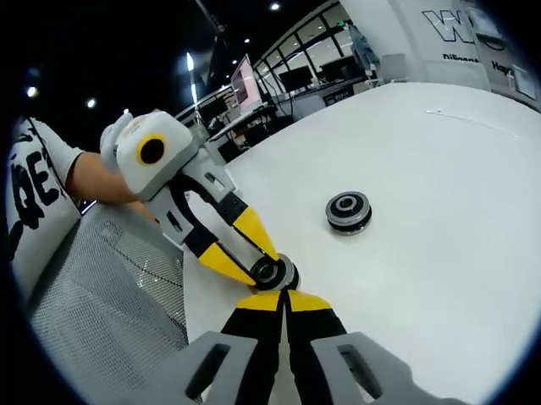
**Which one is farther, camera-wise: the loose wheel at x=347, y=211 or pixel x=257, y=207?
Options: the loose wheel at x=347, y=211 | pixel x=257, y=207**
pixel x=257, y=207

**Do you think pixel x=348, y=172 or pixel x=373, y=314 is closer to the camera?
Options: pixel x=348, y=172 | pixel x=373, y=314**
pixel x=373, y=314

**What's the front-to-back distance from pixel x=158, y=170 to pixel x=173, y=103, relative to the camera?
Options: 829.0 centimeters | 384.2 centimeters | 1788.9 centimeters | 178.0 centimeters**
384.2 centimeters

**What's the distance to pixel x=129, y=227 from the camera position?
Options: 45.3 centimeters | 13.6 centimeters | 24.8 centimeters**
24.8 centimeters

